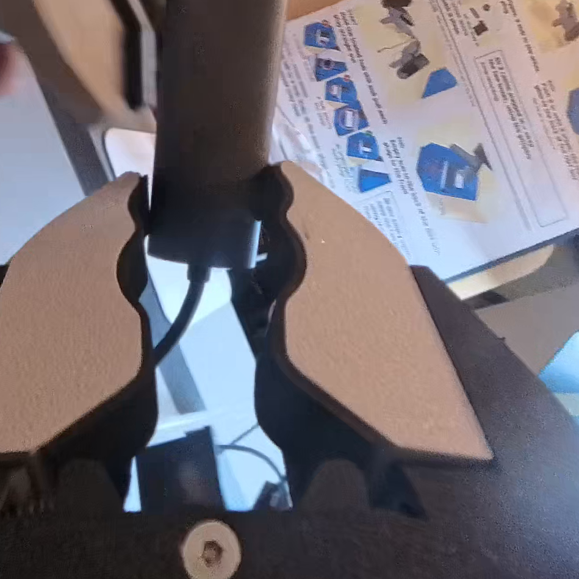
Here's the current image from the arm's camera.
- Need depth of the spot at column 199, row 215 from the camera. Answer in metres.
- 0.119 metres
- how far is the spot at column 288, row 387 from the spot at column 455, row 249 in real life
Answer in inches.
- 17.6 inches
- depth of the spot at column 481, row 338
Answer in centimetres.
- 8.7 centimetres
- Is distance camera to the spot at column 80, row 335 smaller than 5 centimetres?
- no
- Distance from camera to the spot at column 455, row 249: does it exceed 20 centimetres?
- yes
